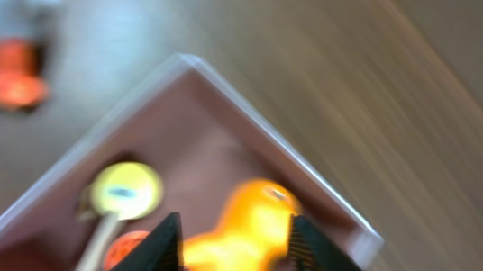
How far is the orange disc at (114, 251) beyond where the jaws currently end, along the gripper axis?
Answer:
Roughly 10.2 cm.
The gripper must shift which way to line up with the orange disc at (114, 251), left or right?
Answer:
Left.
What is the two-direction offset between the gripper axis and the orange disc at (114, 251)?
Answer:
Left 10.8 cm, down 13.0 cm.
